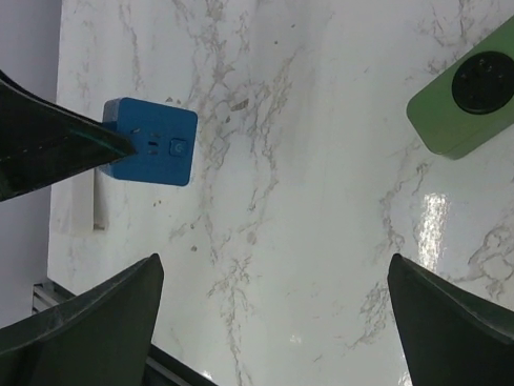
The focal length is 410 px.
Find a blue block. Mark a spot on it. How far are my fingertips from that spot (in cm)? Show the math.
Where the fingertips would meet: at (274, 266), depth: about 14.9 cm
Blue block: at (161, 131), depth: about 31.3 cm
Forward = object depth - fingertip depth = 31.3 - 14.9 = 16.4 cm
Right of the fingertips: about -8.8 cm
Down from the fingertips: about -8.0 cm
Straight-line distance = sqrt(forward^2 + right^2 + down^2) = sqrt(16.4^2 + (-8.8)^2 + (-8.0)^2) = 20.3 cm
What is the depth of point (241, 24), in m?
0.417
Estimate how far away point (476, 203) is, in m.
0.273
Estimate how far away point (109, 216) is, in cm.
59.4
